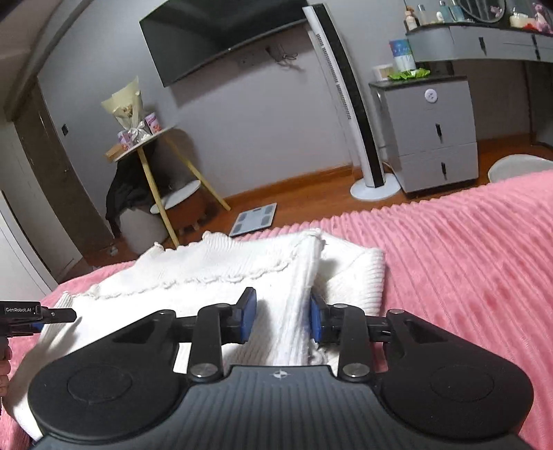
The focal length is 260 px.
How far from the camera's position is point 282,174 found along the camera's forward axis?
5.323ft

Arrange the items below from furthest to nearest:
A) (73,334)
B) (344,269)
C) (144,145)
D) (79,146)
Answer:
(79,146) > (144,145) > (73,334) > (344,269)

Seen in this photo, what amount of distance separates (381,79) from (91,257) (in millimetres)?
3215

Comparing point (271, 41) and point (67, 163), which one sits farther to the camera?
point (67, 163)

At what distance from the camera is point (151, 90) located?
54.48 inches

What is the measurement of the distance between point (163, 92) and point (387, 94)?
4.472 ft

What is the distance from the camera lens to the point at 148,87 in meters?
1.37

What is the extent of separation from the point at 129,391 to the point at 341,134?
5.082 feet

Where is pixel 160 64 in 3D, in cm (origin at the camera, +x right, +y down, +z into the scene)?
(-72.0, -103.0, 118.8)

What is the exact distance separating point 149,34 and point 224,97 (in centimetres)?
67.7

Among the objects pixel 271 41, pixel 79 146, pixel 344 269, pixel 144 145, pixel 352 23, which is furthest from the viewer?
pixel 79 146

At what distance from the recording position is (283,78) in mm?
1263

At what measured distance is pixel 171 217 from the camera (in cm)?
153.7

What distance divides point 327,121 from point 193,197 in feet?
3.13

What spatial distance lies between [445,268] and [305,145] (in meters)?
1.45

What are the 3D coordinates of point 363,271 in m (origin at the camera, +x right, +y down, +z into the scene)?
(0.049, 0.021, 0.146)

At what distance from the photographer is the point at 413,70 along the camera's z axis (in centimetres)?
89.0

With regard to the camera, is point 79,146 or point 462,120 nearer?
point 462,120

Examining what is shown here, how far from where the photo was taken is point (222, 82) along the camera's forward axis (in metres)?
1.32

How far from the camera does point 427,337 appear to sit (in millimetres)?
70

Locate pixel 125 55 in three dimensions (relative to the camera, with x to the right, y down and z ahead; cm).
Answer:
(-106.9, -124.3, 121.6)

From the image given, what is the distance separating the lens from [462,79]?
0.70m

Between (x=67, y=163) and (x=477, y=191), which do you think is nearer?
(x=477, y=191)
